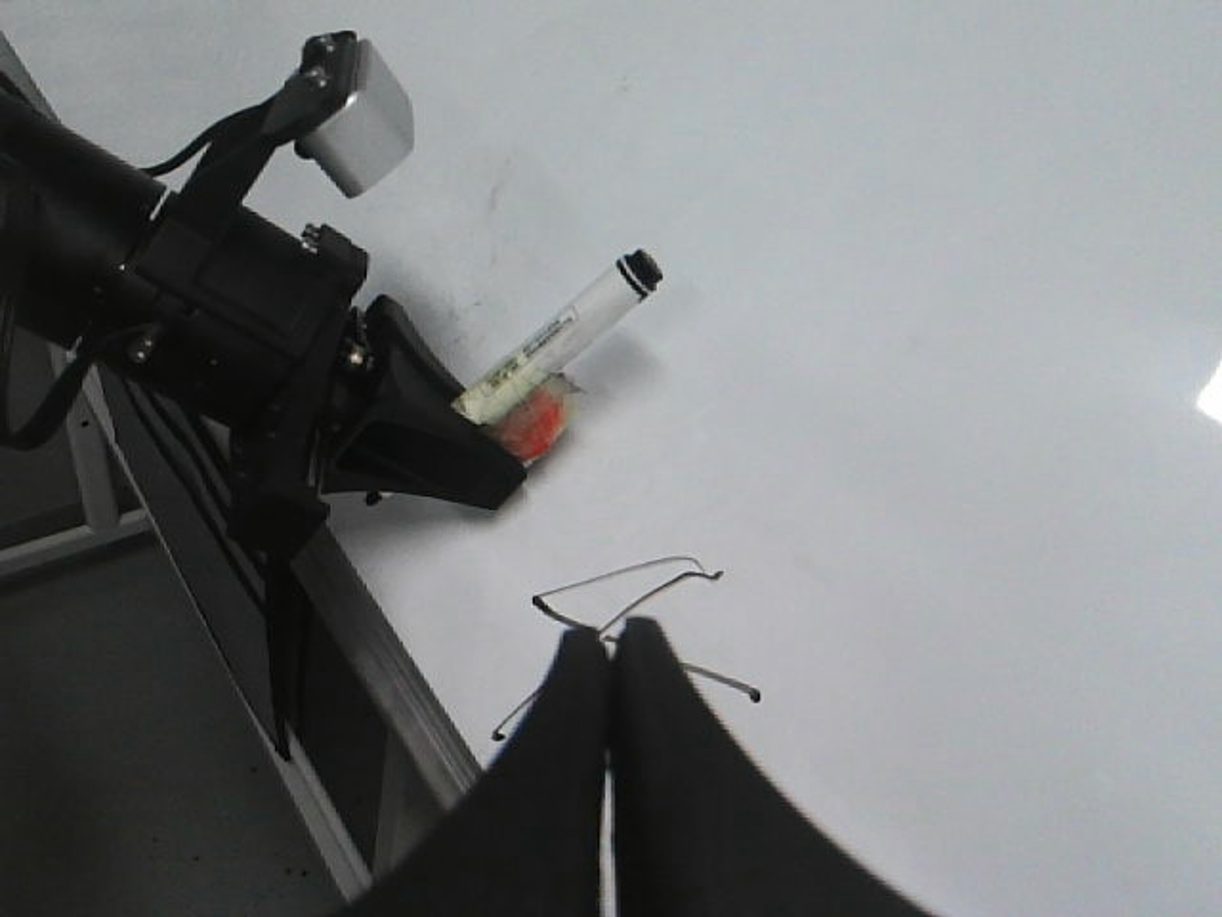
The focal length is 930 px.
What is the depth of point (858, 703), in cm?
28.1
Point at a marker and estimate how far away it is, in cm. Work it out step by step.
Location: (631, 281)
Opposite edges: (469, 419), (652, 260)
Size in the image = √((652 - 469)² + (419 - 260)²) = 242 px
Physical size ≈ 8.2 cm
Depth = focal length × physical size / size in the image = 930 × 8.2 / 242 = 31.5 cm
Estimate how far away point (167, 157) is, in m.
0.501
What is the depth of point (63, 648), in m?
1.278
